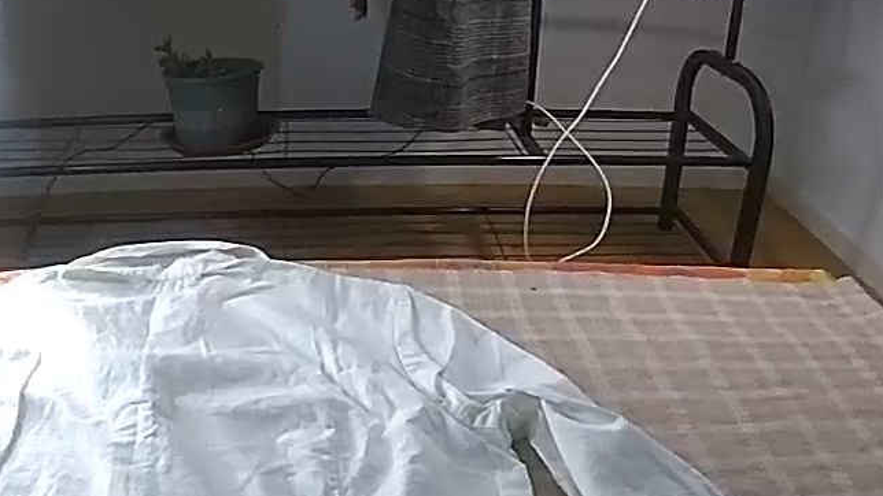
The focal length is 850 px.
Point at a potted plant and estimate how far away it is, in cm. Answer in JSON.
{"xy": [213, 88], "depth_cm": 116.3}
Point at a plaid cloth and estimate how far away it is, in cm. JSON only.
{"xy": [800, 398], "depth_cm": 57.8}
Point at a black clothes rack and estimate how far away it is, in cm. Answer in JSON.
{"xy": [106, 151], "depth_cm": 123.1}
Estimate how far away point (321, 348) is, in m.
0.592
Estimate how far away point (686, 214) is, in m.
1.634
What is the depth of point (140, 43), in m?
1.495
